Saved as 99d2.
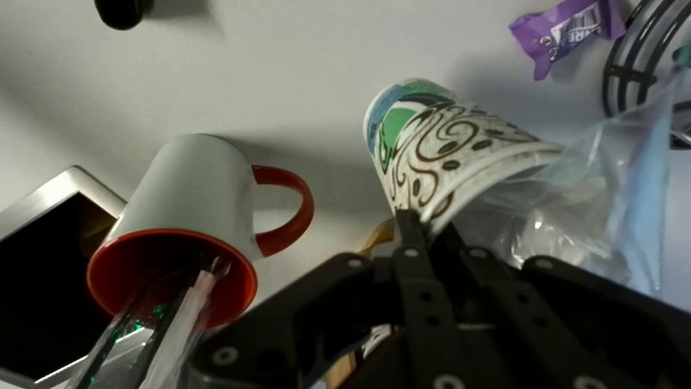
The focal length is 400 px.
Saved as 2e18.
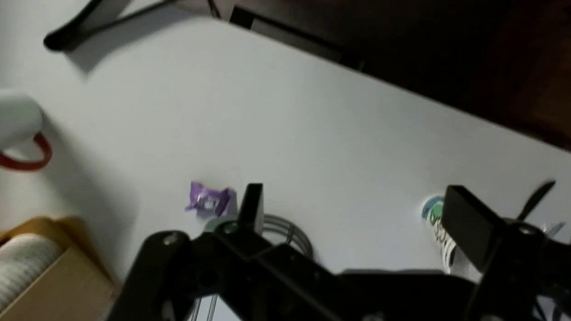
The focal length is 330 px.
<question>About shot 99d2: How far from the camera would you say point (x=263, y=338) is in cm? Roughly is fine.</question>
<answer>9</answer>
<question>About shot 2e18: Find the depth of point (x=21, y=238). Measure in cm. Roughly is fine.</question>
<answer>46</answer>
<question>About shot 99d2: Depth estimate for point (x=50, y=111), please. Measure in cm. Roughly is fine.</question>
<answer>26</answer>
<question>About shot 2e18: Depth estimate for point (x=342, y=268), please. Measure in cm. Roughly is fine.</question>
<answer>55</answer>
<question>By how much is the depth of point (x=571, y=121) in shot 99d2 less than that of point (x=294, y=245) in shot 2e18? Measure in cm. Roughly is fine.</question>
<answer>20</answer>
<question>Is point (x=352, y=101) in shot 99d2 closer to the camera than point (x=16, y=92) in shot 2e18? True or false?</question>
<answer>True</answer>
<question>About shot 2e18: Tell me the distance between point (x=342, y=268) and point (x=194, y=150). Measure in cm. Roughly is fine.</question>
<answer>30</answer>
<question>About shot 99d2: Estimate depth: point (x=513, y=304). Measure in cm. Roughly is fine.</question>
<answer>10</answer>
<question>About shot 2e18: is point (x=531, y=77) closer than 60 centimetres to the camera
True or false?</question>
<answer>False</answer>
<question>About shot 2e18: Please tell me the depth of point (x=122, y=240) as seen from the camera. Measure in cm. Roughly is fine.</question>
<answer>52</answer>
